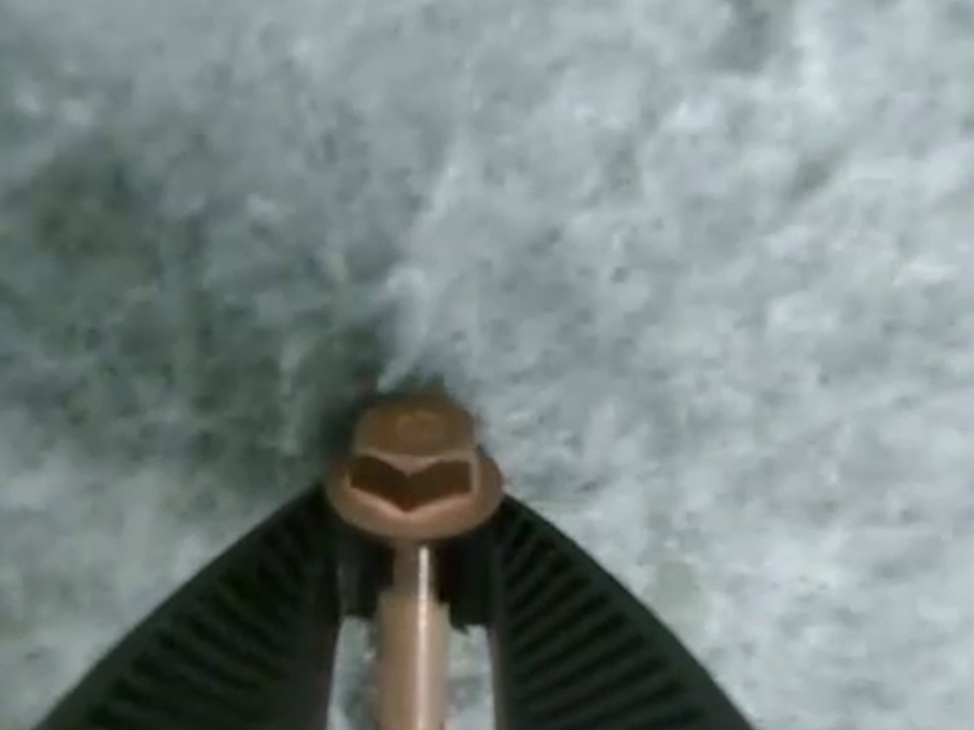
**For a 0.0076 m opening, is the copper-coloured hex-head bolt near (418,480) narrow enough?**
no

